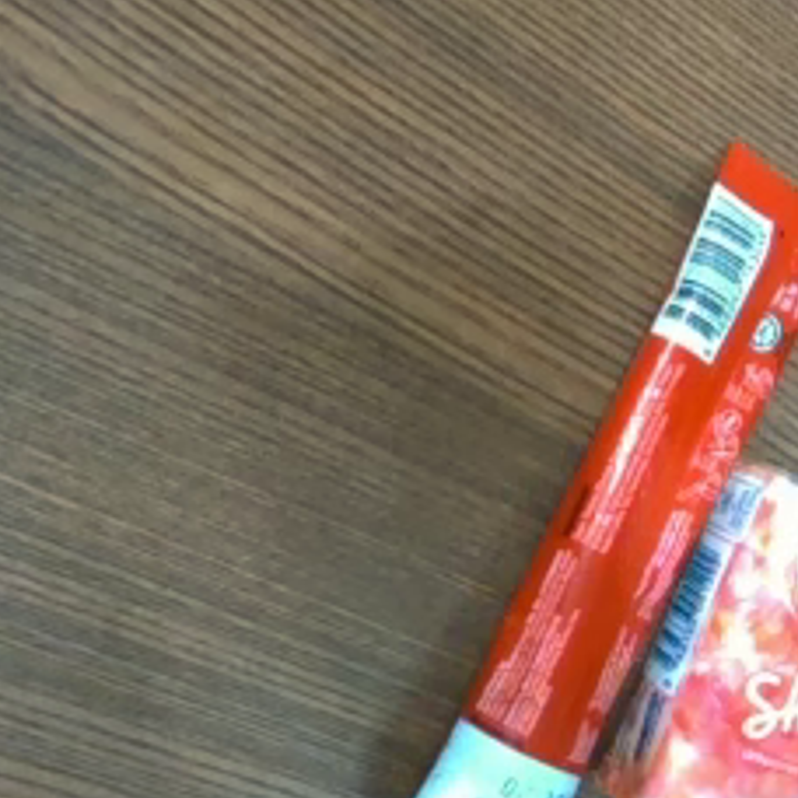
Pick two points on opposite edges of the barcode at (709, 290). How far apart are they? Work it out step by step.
Physical size ~ 3.1 cm
Endpoints: (686, 344), (746, 206)
Size in pixels = sqrt((746 - 686)**2 + (344 - 206)**2) = 150 px
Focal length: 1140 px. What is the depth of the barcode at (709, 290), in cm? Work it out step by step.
Distance from the camera = focal length * physical size / size in pixels = 1140 * 3.1 / 150 = 23.6 cm
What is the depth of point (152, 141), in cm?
19.7
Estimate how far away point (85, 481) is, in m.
0.202
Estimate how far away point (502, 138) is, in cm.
21.4
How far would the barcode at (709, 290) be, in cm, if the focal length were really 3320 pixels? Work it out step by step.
Distance from the camera = focal length * physical size / size in pixels = 3320 * 3.1 / 150 = 68.6 cm
